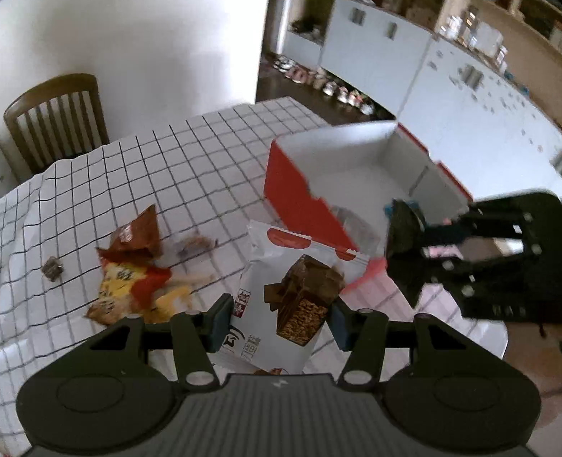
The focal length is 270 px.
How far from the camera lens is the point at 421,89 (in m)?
1.586

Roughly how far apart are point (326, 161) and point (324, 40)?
2.355 metres

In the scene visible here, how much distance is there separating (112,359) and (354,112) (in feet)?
8.144

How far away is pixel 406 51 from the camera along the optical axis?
151.8cm

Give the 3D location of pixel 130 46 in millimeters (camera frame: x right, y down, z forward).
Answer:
(-580, -713, 742)

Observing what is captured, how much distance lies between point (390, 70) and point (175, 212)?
6.782 ft

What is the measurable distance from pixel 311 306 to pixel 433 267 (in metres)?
0.086

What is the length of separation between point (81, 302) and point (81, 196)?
203 mm

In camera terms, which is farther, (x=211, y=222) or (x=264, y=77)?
(x=264, y=77)

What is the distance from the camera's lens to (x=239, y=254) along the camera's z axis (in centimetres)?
36.9

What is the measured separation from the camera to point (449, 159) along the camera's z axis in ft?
5.437

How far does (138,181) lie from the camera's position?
417 mm

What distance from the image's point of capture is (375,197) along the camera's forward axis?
47.6cm

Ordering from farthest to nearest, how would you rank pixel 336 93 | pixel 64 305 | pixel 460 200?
pixel 336 93, pixel 460 200, pixel 64 305

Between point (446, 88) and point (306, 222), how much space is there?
1.820 metres

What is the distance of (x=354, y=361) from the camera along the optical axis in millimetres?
66

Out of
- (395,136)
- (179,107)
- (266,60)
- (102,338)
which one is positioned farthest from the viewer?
(266,60)

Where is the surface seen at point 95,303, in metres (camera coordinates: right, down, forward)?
(-0.210, 0.083, 0.244)

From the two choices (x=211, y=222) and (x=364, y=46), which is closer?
(x=211, y=222)

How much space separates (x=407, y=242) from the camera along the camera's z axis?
16.3 centimetres

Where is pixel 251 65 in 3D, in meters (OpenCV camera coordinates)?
(-0.147, -0.812, 1.157)

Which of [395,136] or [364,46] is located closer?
[395,136]

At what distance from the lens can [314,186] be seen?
1.519 feet
